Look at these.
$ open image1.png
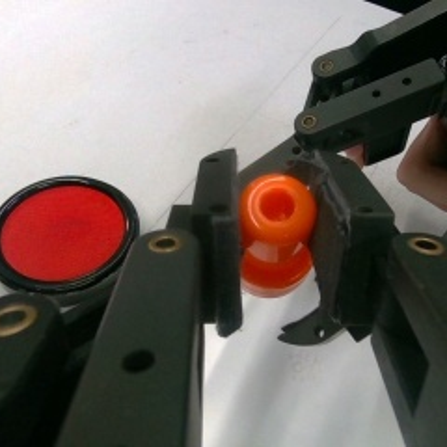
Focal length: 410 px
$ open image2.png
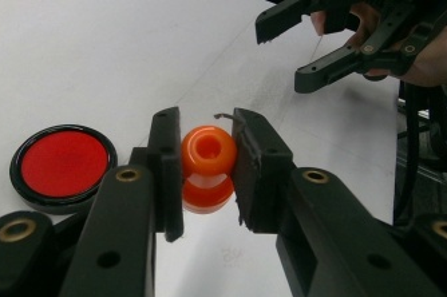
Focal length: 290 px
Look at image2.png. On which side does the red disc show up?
Left.
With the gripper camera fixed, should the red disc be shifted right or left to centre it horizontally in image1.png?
Right.
